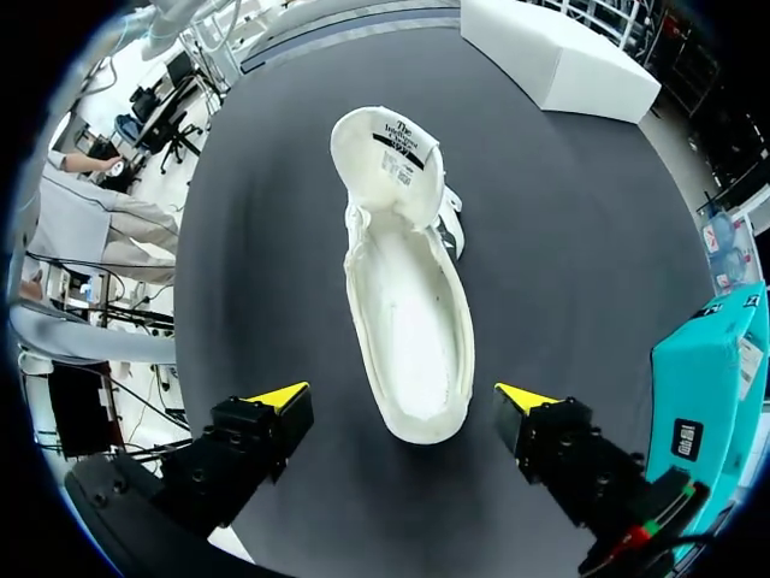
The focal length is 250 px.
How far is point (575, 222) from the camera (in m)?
0.249
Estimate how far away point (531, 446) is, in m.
0.065
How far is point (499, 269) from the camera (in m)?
0.249
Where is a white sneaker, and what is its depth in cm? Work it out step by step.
Position in the image: (389, 211)
Edge pixels: (347, 281), (454, 269)
Apparent span = sqrt((454 - 347)^2 + (281 - 269)^2) = 108 px
Actual span: about 6.9 cm
Distance from the camera = focal length * actual span / apparent span = 250 * 6.9 / 108 = 16.0 cm
